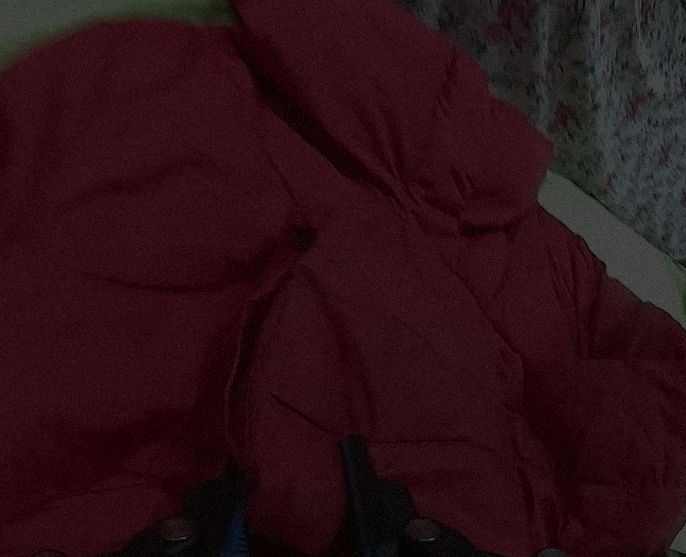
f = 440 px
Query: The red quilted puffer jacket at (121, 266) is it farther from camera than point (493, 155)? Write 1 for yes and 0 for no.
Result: 0
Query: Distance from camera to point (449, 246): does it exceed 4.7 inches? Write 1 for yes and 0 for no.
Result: 1
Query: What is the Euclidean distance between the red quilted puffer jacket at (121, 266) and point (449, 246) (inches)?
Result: 7.6 inches
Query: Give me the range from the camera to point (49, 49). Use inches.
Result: 5.9 inches
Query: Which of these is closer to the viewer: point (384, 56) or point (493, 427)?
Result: Point (493, 427)
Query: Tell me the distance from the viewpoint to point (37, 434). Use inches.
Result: 4.0 inches
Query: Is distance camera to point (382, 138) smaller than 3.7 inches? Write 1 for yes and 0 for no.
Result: 0
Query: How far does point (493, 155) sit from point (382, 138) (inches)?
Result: 3.7 inches
